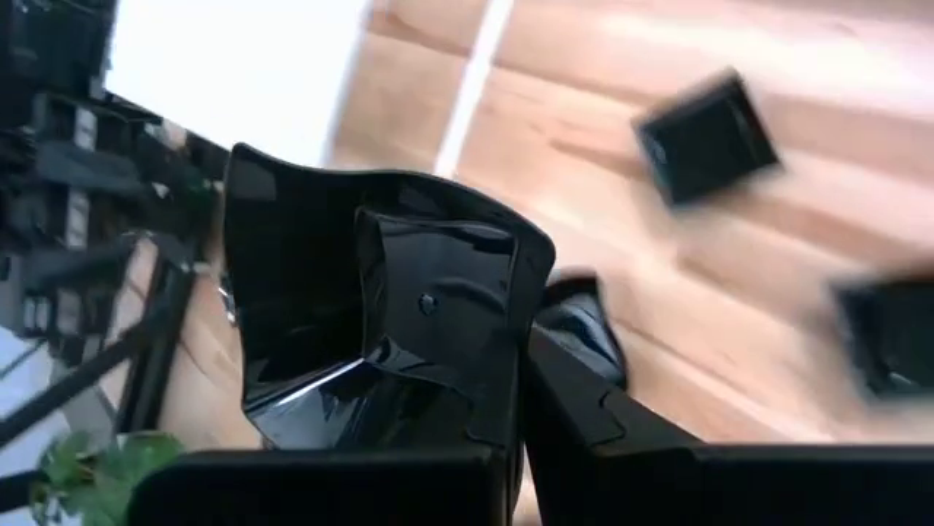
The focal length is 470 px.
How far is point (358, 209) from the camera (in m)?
0.122
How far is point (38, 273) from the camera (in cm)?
34.0
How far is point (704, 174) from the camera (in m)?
0.274
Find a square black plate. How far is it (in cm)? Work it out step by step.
Pixel: (702, 138)
Edges: (683, 99), (725, 188)
Size in the image = √((725 − 683)² + (188 − 99)²) = 98 px
Physical size ≈ 5.8 cm
Depth = focal length × physical size ÷ size in the image = 470 × 5.8 ÷ 98 = 27.8 cm
